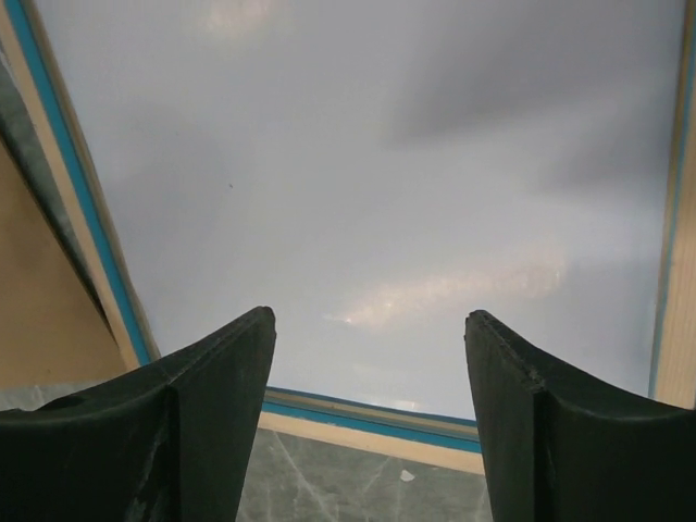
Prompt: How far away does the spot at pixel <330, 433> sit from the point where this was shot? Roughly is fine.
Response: roughly 28 centimeters

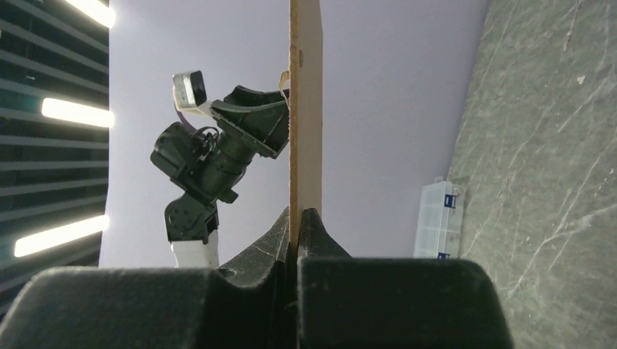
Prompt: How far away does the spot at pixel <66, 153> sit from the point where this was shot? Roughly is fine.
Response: roughly 244 centimeters

